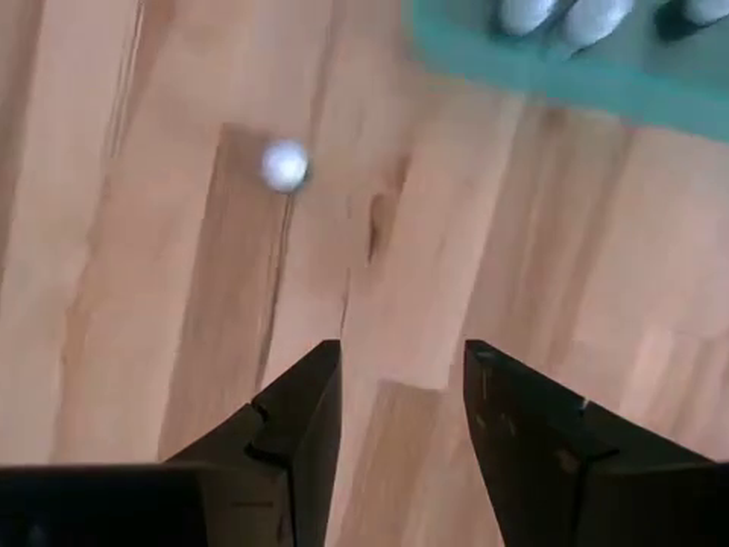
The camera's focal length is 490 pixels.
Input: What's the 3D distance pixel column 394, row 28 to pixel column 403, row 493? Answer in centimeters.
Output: 22.4 centimetres
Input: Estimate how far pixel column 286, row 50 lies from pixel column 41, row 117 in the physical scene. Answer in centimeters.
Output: 11.7 centimetres
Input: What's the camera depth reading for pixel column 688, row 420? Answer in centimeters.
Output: 24.7 centimetres
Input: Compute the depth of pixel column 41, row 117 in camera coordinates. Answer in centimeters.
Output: 22.3 centimetres
